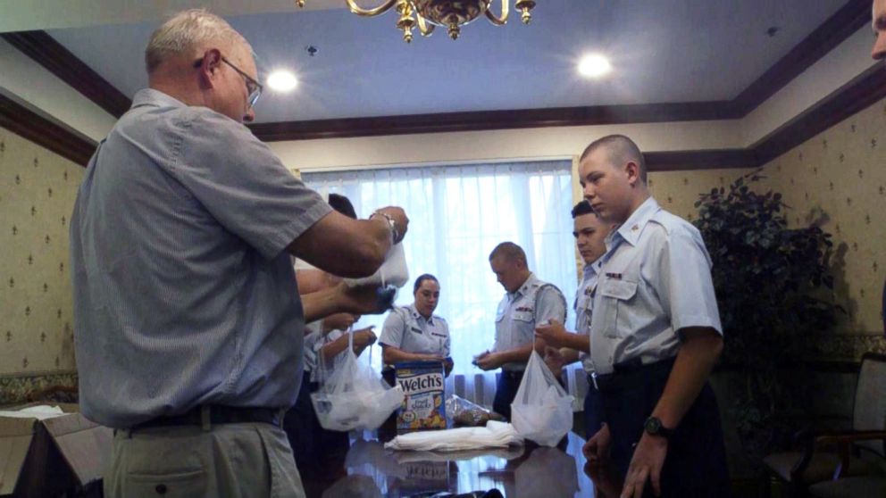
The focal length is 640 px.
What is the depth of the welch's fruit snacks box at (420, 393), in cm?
211.9
